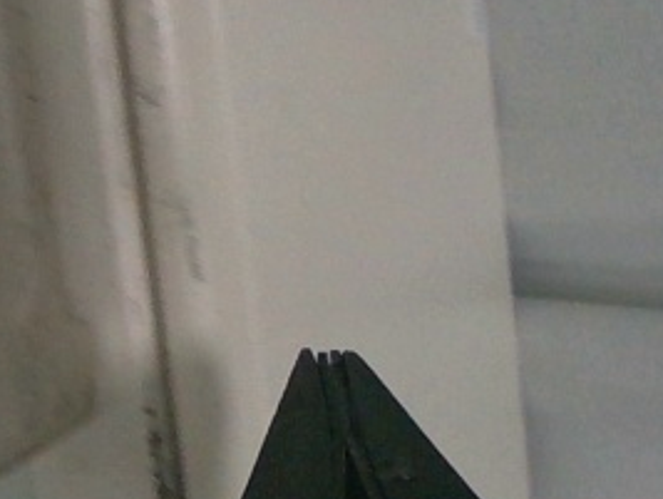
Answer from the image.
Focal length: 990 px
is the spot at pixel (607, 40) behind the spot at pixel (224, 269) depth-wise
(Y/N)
Y

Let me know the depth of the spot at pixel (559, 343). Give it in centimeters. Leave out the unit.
31.7

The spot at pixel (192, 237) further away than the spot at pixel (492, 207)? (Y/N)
N

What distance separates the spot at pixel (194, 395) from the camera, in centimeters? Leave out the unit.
12.8

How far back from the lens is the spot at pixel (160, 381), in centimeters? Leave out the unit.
12.8

